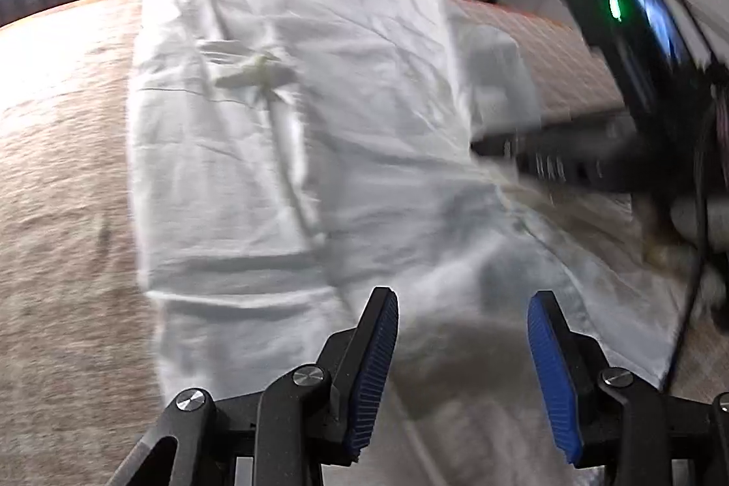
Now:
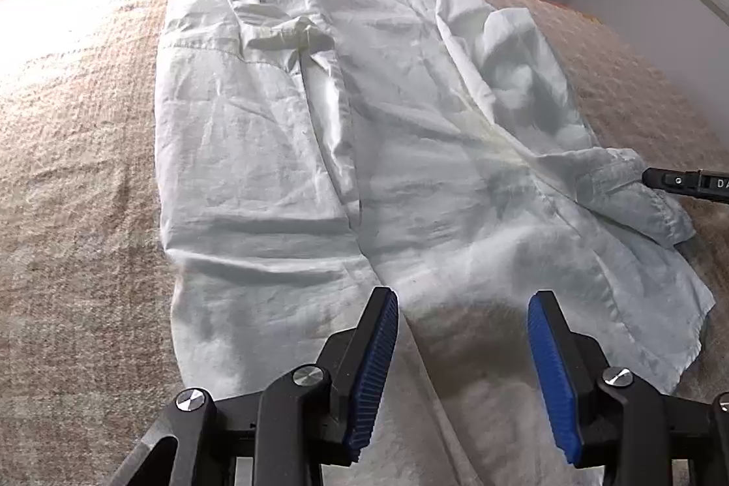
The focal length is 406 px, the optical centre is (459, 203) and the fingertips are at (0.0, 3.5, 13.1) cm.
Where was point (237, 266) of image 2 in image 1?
[211, 304]
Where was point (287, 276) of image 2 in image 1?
[259, 311]
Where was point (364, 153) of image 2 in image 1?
[329, 185]
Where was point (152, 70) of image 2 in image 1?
[124, 113]
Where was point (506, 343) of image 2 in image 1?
[475, 363]
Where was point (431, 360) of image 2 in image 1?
[401, 383]
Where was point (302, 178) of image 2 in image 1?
[270, 214]
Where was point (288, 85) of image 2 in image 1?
[253, 122]
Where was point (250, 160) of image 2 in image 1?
[219, 200]
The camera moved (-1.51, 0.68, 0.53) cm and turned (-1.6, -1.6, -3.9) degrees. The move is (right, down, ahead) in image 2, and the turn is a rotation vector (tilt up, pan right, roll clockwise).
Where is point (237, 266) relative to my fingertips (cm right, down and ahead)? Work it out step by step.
Match in image 1: (211, 304)
Lens distortion: too large to triangulate
Estimated depth ≈ 15.0 cm
Right of the camera ≈ -9.3 cm
Down from the camera ≈ 2.6 cm
Offset = (right, down, depth) - fingertips = (-9.3, 2.6, 15.0) - (0.0, 3.5, 13.1) = (-9.3, -0.9, 1.9) cm
Between the fingers? no
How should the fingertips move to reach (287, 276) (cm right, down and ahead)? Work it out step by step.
Match in image 1: (259, 311)
Lens distortion: too large to triangulate
Estimated depth ≈ 15.9 cm
Right of the camera ≈ -7.3 cm
Down from the camera ≈ 3.1 cm
Offset = (right, down, depth) - fingertips = (-7.3, 3.1, 15.9) - (0.0, 3.5, 13.1) = (-7.3, -0.4, 2.8) cm
Between the fingers? no
